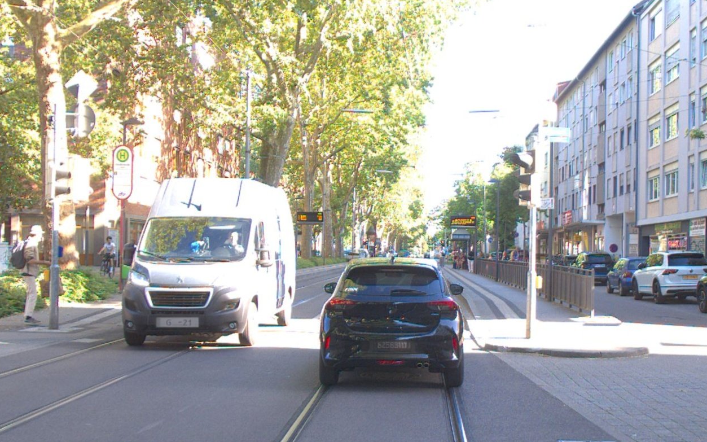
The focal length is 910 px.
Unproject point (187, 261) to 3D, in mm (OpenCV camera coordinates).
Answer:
(-2641, 624, 14676)

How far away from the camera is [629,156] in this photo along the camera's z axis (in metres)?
55.0

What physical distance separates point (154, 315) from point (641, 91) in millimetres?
43239

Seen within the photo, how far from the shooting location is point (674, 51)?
149 feet

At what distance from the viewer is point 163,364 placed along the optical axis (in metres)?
12.3

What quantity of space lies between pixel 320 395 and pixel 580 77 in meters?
67.5

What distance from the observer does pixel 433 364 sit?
32.9 ft

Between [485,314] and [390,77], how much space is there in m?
39.1

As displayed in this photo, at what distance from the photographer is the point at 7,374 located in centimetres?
1132

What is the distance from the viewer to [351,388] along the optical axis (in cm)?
1028

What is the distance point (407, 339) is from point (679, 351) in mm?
6180

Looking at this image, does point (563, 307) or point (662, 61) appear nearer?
point (563, 307)

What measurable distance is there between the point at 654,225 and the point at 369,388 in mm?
41727

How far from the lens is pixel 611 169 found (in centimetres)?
6063

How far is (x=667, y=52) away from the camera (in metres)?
46.6

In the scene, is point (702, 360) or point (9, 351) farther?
point (9, 351)

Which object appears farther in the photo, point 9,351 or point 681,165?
point 681,165

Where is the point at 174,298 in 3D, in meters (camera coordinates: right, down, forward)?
(-2.79, 1.15, 14.37)

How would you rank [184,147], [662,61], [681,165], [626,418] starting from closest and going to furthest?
[626,418] → [681,165] → [662,61] → [184,147]

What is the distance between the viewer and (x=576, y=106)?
246 ft

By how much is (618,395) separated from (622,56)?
170 ft

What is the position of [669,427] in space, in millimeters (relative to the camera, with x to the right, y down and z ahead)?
(2822, 1756, 7939)

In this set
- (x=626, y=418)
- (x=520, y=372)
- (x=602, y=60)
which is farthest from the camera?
(x=602, y=60)
